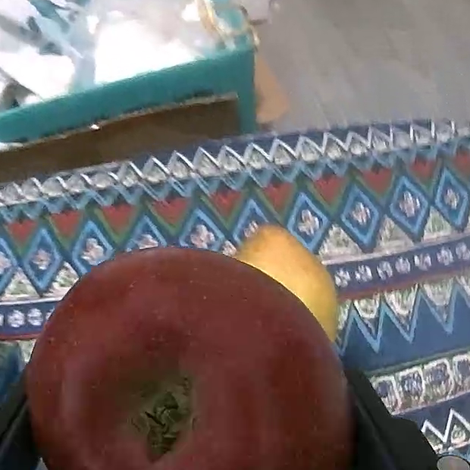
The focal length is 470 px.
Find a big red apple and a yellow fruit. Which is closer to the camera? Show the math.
Big red apple: pixel (189, 390), depth ≈ 7.1 cm
Yellow fruit: pixel (273, 250), depth ≈ 23.4 cm
Depths: 7.1 < 23.4
Closer: big red apple
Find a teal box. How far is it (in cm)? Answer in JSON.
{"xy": [227, 72], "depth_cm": 44.9}
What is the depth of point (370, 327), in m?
0.27
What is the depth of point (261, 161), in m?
0.32
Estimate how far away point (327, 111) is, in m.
0.89
